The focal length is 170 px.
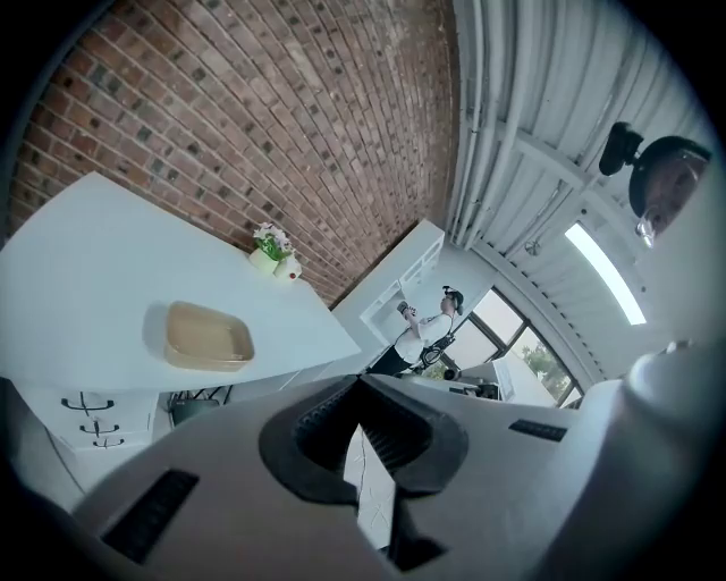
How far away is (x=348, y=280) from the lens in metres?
1.554

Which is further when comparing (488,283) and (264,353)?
(488,283)

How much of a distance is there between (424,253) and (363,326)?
0.857 m

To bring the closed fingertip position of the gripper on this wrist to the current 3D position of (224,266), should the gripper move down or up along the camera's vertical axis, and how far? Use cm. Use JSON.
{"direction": "up", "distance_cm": 13.4}

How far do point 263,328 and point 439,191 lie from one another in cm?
188.7

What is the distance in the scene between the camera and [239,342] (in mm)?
278

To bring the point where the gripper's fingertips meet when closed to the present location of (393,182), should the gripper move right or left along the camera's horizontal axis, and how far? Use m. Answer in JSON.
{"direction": "right", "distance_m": 0.209}

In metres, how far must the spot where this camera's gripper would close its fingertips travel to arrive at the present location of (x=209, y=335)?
0.291

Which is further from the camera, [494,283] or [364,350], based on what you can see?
[494,283]

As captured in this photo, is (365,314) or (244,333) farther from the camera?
(365,314)

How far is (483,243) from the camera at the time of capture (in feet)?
7.847

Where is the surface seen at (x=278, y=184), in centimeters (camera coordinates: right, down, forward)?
(-33.6, -43.7, 59.7)

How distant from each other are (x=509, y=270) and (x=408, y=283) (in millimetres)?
1896

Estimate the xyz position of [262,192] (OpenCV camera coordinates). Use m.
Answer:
(-0.392, -0.395, 0.577)

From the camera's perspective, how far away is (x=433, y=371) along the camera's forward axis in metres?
2.594

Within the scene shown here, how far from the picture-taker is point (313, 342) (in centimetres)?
59.2

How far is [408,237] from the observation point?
1.559 m

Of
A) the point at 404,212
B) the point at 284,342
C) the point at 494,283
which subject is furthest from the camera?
the point at 494,283

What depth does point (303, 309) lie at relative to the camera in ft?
2.443

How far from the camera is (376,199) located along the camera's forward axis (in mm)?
1042

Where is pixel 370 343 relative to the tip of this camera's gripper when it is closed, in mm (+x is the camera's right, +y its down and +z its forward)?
(77, 403, 1329)

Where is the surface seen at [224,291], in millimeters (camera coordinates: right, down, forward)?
(-376, 1, 399)

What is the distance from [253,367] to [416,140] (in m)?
1.377

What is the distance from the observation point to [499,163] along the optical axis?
0.965 m

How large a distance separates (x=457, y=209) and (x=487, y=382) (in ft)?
7.490

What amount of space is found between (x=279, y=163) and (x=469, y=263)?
2.830 metres

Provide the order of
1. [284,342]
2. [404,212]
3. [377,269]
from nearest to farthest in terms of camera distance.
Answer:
1. [284,342]
2. [404,212]
3. [377,269]
